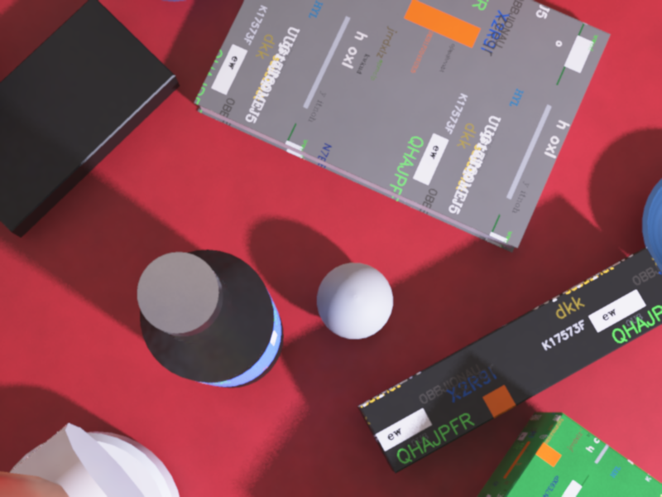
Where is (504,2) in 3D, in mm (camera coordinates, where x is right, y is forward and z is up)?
(102, 635, 145)

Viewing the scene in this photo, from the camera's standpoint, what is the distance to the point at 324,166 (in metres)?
0.638

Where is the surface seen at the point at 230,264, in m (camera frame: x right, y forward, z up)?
(-0.044, 0.474, -0.007)

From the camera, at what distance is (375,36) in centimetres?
63.2

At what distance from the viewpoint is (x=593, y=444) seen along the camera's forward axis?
0.543 m

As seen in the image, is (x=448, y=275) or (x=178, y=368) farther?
(x=448, y=275)

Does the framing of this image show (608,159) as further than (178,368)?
Yes

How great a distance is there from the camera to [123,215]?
634mm

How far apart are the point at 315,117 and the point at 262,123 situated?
31mm

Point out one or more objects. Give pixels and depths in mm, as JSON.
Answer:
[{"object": "book", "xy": [413, 98], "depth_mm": 626}, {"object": "ball", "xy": [354, 301], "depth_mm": 584}]

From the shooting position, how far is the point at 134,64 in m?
0.625

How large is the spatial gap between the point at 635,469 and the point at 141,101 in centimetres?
33.8

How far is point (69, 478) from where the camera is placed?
1.573ft

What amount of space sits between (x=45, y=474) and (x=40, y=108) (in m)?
0.232

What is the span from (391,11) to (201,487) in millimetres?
297

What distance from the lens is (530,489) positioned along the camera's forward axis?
0.539 metres

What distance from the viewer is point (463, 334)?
2.049 feet
